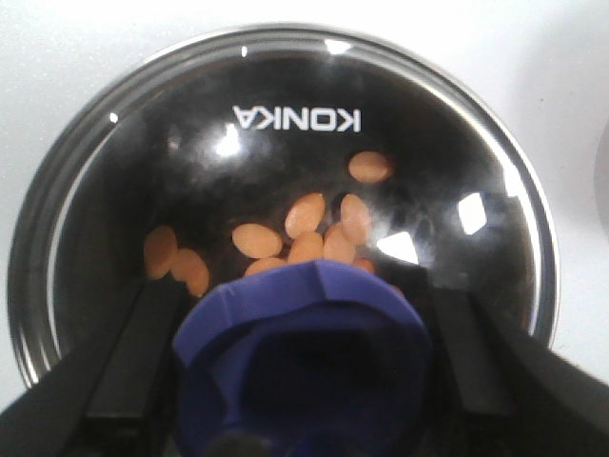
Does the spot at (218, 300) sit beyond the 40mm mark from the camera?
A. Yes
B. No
A. Yes
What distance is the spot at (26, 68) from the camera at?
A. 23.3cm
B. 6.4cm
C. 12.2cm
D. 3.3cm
A. 23.3cm
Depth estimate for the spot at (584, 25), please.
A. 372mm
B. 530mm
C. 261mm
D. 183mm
C. 261mm
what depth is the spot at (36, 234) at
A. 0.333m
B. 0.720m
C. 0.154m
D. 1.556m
C. 0.154m
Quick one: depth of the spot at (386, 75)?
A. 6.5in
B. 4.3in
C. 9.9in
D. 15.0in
A. 6.5in
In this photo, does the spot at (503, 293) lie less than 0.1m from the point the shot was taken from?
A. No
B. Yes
A. No
